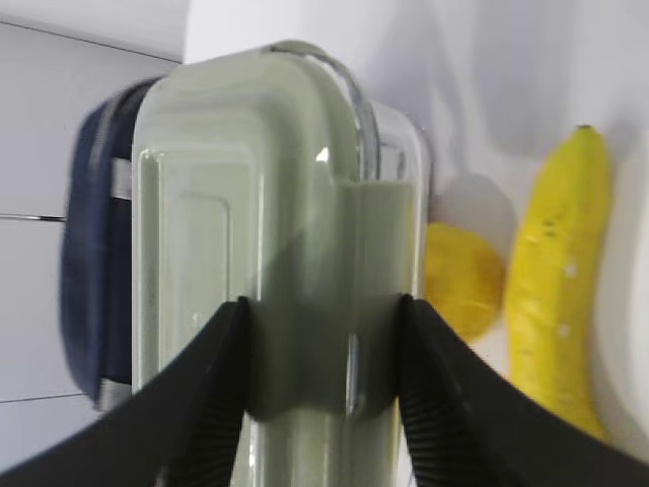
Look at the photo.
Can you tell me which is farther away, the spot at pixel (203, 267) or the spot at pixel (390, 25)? The spot at pixel (390, 25).
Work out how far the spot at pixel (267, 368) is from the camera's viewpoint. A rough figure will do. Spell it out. One hundred seven millimetres.
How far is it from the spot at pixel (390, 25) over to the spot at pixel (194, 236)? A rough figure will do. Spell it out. Three hundred thirty millimetres.
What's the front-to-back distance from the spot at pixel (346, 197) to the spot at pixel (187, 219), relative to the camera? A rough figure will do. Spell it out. Thirty-six millimetres.
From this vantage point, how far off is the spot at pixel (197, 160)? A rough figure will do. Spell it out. One hundred twenty-four millimetres.
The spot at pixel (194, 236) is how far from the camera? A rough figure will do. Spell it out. One hundred twenty-nine millimetres.
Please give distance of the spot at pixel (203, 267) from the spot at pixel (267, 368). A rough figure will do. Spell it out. Thirty-four millimetres.
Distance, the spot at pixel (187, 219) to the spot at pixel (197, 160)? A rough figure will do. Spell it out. Seventeen millimetres.
